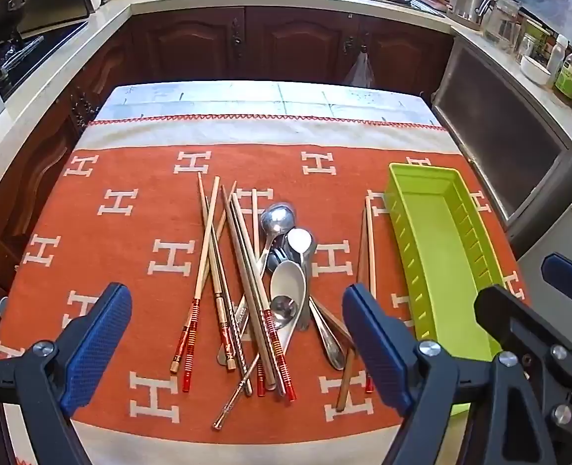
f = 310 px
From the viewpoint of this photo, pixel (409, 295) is 12in away.
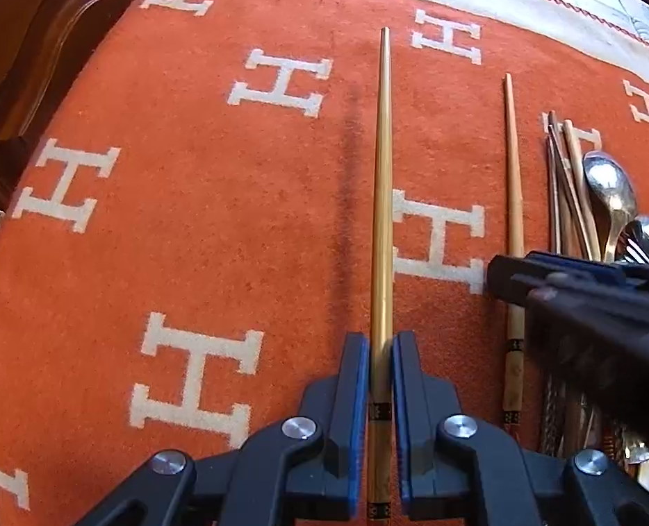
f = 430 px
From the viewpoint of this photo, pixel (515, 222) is 7in away.
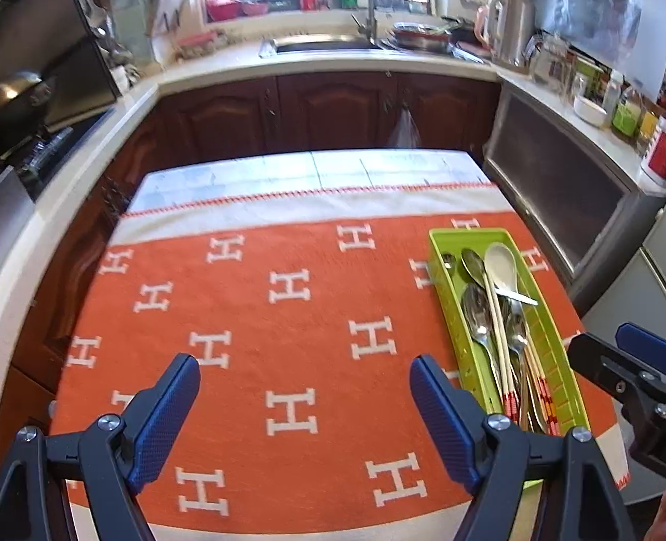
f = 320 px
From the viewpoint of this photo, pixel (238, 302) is 14in away.
